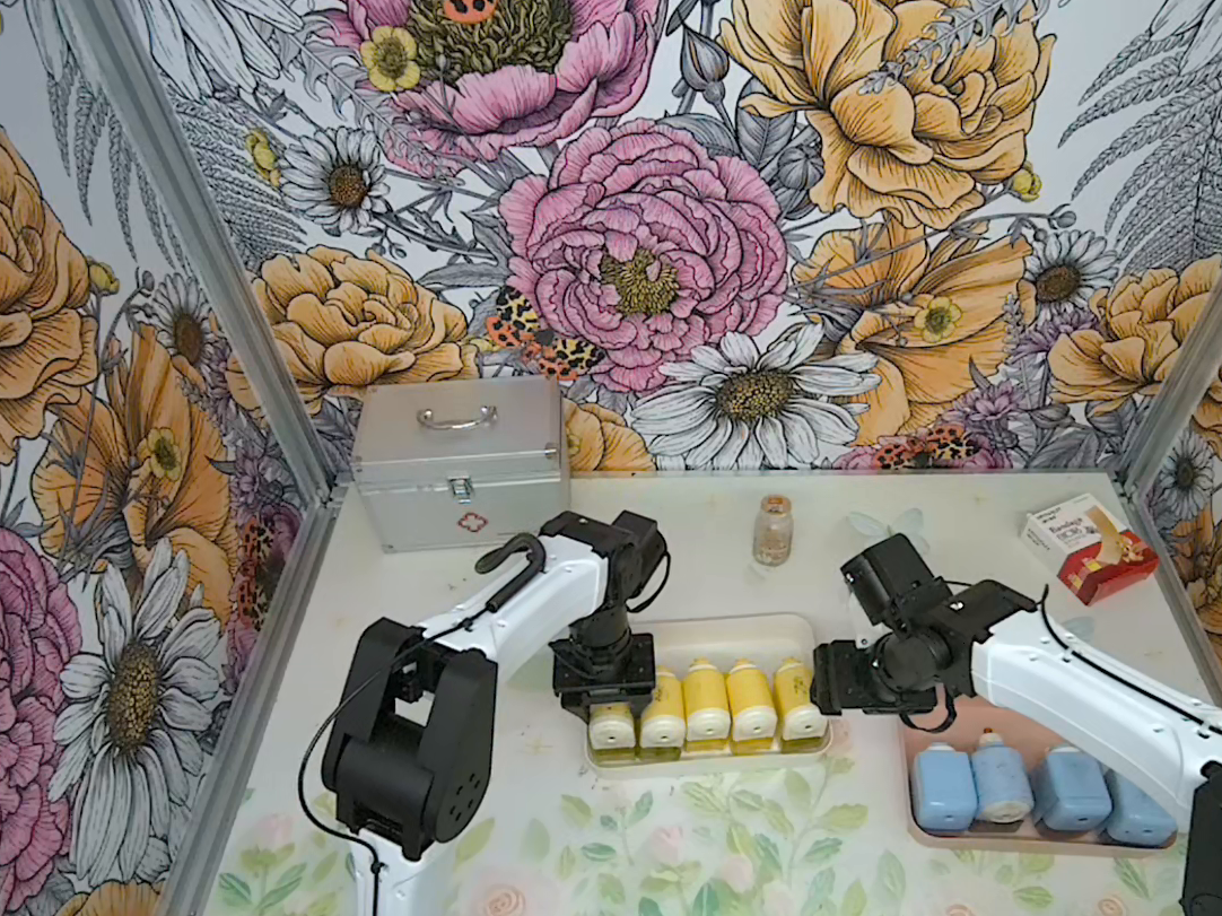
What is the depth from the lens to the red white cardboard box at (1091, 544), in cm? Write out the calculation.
Physical size ≈ 14.5 cm
Edge pixels: (1057, 499), (1125, 589)
Size in pixels = √((1125 - 1057)² + (589 - 499)²) = 113 px
Focal length ≈ 860 px
Depth = focal length · physical size / size in pixels = 860 · 14.5 / 113 = 110.4 cm
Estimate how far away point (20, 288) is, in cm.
71.8
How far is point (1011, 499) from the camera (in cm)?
121.5
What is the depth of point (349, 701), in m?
0.553
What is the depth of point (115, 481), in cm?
83.6
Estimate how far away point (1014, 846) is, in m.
0.885
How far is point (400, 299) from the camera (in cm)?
105.5
